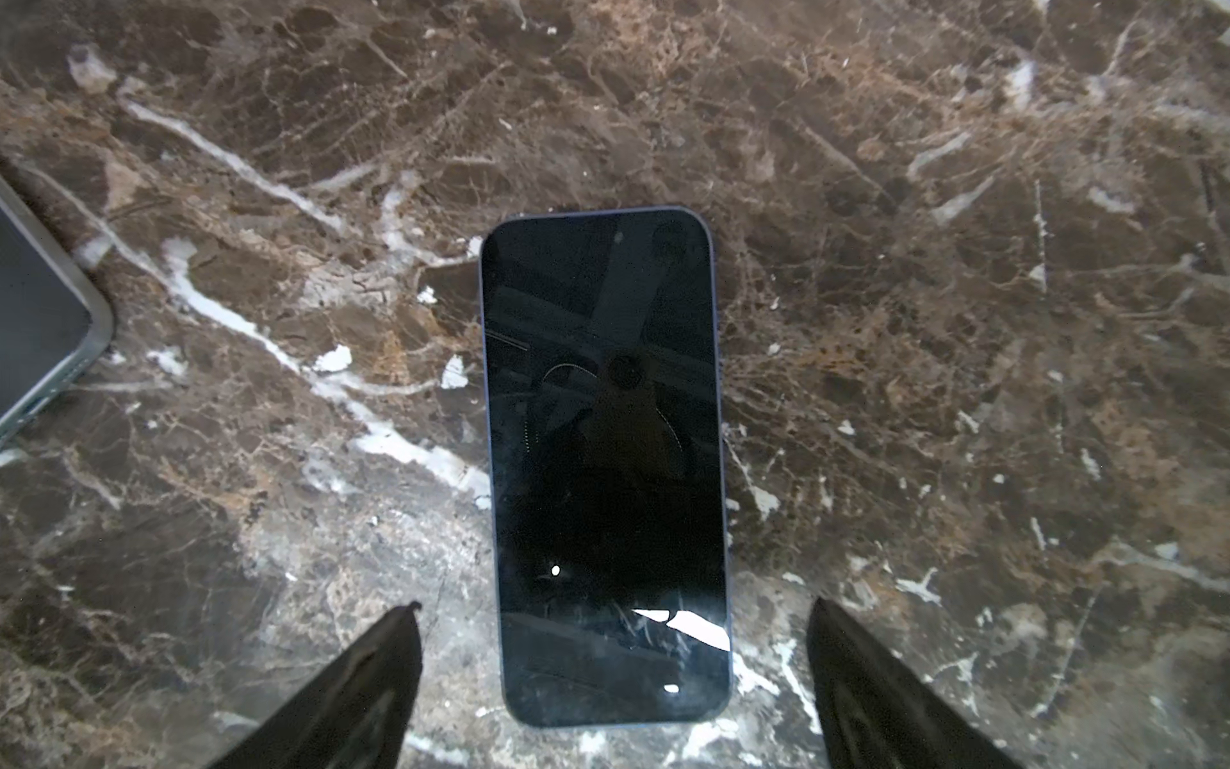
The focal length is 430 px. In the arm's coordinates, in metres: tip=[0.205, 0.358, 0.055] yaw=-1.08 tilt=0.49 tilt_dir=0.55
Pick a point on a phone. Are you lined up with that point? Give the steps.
Phone: pixel (605, 466)
Spot straight below the gripper: (615, 555)
Error right in the image ≈ -0.003 m
Error up in the image ≈ 0.026 m
Image right, in the arm's axes = (cos(yaw), sin(yaw)) = (cos(-1.08), sin(-1.08)) = (0.471, -0.882)
Image up, in the arm's axes = (-sin(yaw), cos(yaw)) = (0.882, 0.471)
Move = error right × image right + error up × image up = -0.003 × (0.471, -0.882) + 0.026 × (0.882, 0.471) = (0.022, 0.015) m
Target = tip + move = (0.205, 0.358) + (0.022, 0.015) = (0.227, 0.373) m
Distance to move = √(0.022² + 0.015²) = 0.027 m
Lined up (within 0.02 m)? 0.027 ≥ 0.02, so no
